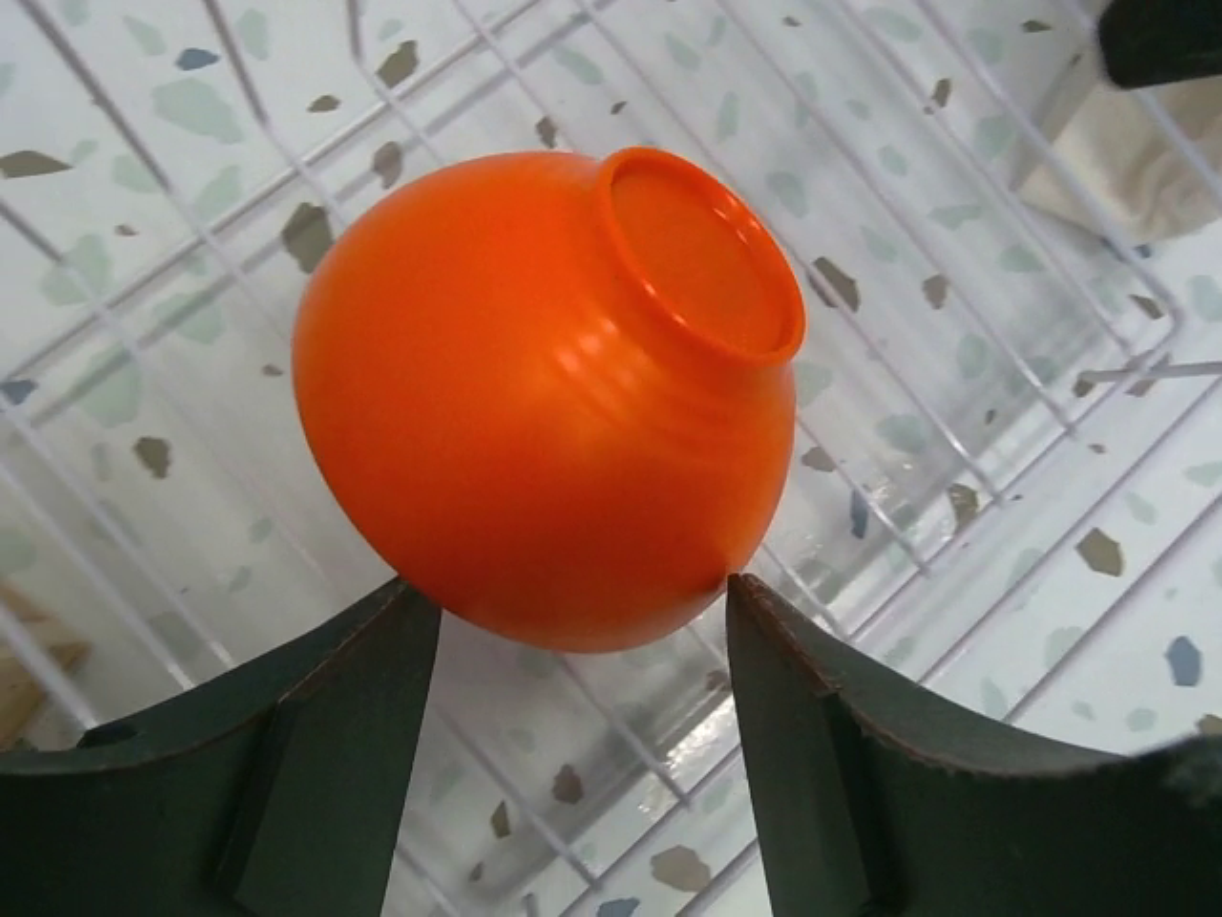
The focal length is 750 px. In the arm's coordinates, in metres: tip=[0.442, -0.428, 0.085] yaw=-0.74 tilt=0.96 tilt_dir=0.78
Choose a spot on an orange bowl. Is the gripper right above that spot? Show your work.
Orange bowl: at (545, 342)
Where the gripper would land: (582, 587)
Gap right in the image ≈ -0.007 m
Gap up in the image ≈ 0.039 m
Image right, in the arm's axes = (cos(yaw), sin(yaw)) = (cos(-0.74), sin(-0.74)) = (0.738, -0.674)
Image up, in the arm's axes = (-sin(yaw), cos(yaw)) = (0.674, 0.738)
Move = gap right × image right + gap up × image up = -0.007 × (0.738, -0.674) + 0.039 × (0.674, 0.738) = (0.021, 0.034) m
Goal = tip + move = (0.442, -0.428) + (0.021, 0.034) = (0.463, -0.394) m
Distance to move = √(0.021² + 0.034²) = 0.040 m
Lined up (within 0.02 m)? 0.040 ≥ 0.02, so no
